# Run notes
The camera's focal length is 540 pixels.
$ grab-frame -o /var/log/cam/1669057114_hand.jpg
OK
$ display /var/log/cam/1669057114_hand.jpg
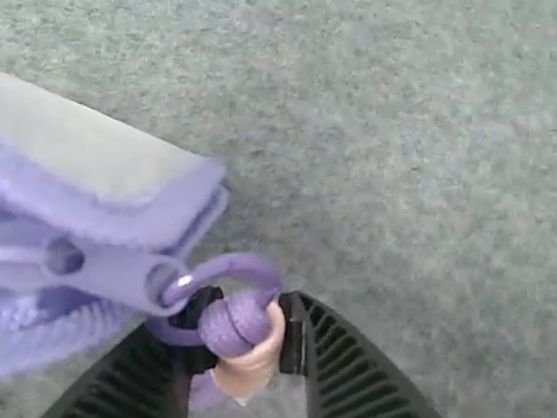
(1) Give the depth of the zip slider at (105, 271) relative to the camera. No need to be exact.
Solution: About 88 millimeters from the camera.
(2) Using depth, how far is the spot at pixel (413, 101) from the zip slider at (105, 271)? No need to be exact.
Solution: ~237 millimeters
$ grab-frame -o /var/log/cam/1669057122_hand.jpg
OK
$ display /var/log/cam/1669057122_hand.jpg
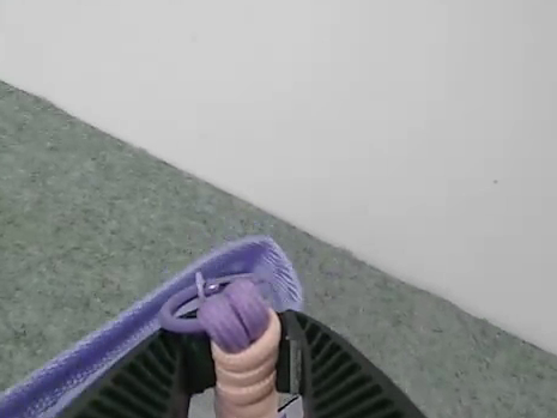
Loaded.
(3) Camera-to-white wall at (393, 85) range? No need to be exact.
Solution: Somewhere near 418 millimeters.
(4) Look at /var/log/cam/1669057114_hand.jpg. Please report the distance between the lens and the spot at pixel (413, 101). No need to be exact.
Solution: I'd say 292 millimeters.
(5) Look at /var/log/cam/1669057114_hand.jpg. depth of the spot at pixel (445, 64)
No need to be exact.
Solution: It's roughly 304 millimeters from the lens.
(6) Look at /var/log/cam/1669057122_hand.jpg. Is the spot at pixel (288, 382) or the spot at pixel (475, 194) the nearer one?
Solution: Looks like the spot at pixel (288, 382).
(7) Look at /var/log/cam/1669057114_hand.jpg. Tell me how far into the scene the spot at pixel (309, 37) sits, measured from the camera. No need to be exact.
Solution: Somewhere near 308 millimeters.
